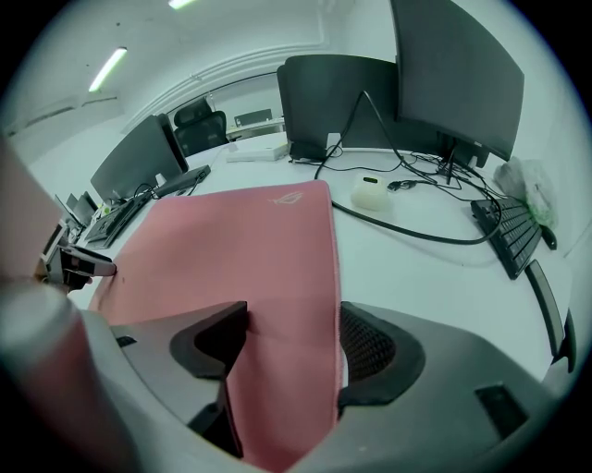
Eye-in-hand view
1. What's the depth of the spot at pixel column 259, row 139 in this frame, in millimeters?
That's 712 mm.
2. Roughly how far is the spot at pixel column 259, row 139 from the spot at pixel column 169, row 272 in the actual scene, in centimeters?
Roughly 82 cm.
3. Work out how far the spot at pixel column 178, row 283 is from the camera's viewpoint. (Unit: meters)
It's 0.13 m away.
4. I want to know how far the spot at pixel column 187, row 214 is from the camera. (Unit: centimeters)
Maybe 23 cm.
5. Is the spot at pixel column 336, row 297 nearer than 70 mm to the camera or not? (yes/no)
no
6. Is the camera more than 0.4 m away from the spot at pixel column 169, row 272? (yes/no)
no
